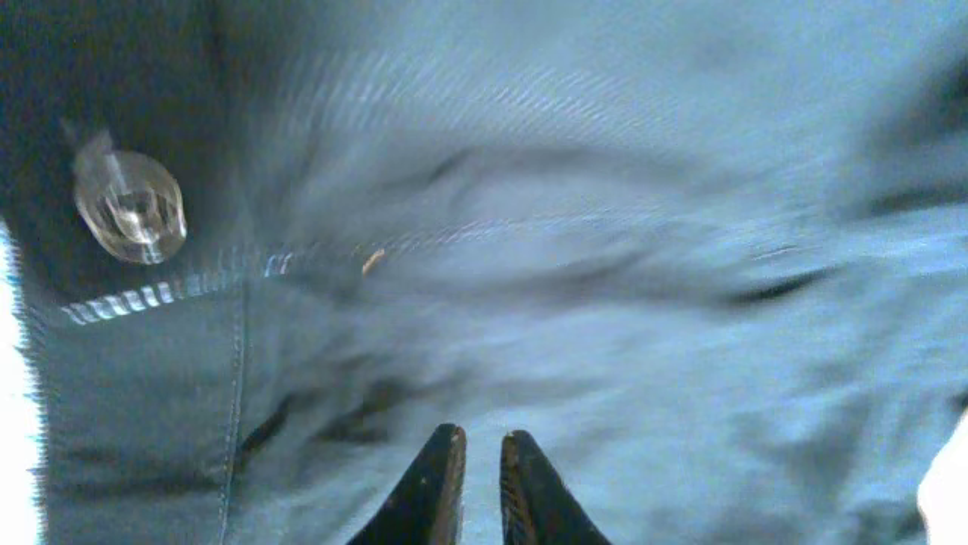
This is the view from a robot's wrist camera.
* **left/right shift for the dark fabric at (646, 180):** right 5.3 centimeters
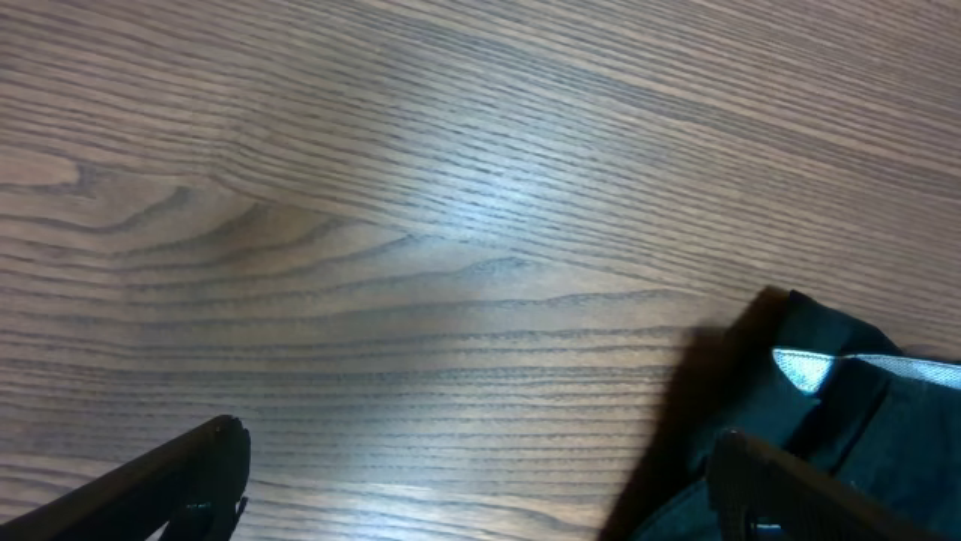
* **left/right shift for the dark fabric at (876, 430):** right 20.4 centimeters
